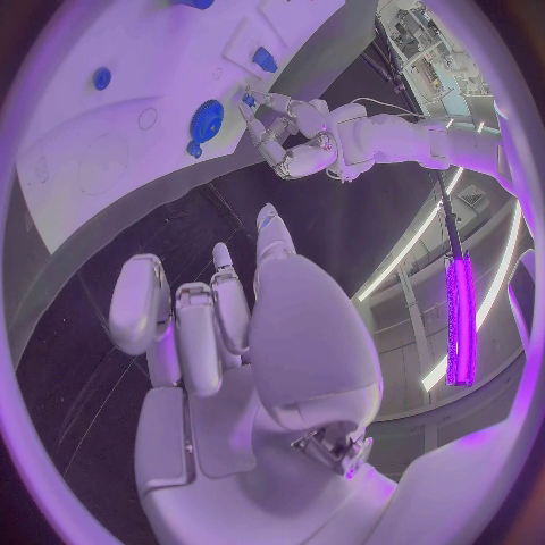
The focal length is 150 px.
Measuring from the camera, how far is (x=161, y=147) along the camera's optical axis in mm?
155

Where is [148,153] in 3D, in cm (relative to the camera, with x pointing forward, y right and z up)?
(14.3, -15.5, 12.4)

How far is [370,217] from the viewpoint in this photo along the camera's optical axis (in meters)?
0.754

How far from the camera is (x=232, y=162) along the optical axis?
39.7 centimetres

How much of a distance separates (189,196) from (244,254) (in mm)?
434

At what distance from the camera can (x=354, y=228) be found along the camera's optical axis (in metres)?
0.812

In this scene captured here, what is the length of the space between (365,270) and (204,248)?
1.038 meters

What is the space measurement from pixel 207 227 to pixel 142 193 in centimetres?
66.4

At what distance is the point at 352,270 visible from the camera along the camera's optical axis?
37.60 inches

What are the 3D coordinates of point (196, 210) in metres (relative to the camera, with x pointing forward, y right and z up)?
(0.792, -0.394, 0.276)

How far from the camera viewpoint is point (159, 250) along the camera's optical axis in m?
0.627

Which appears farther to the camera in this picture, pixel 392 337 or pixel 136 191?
pixel 392 337

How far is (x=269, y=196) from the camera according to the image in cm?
82.8

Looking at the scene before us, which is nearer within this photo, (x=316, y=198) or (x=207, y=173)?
(x=207, y=173)

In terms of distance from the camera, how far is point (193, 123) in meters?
0.165

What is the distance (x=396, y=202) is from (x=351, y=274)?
48.5cm

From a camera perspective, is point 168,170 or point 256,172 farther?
point 256,172

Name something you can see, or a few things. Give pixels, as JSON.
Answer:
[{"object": "lit strip lamp", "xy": [458, 321]}]
